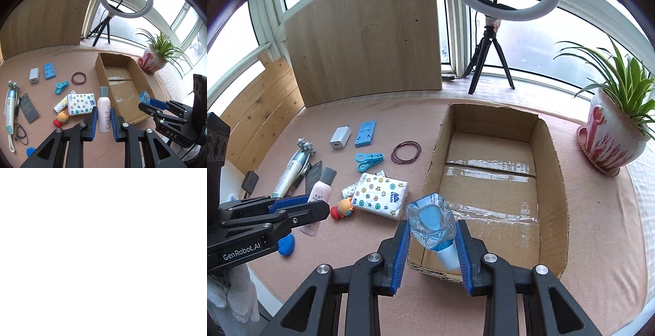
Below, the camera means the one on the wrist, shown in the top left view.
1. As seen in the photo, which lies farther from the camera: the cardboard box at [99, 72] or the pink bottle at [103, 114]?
the cardboard box
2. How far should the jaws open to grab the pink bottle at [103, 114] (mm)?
18 mm
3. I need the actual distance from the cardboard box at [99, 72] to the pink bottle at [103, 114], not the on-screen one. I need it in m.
0.188 m
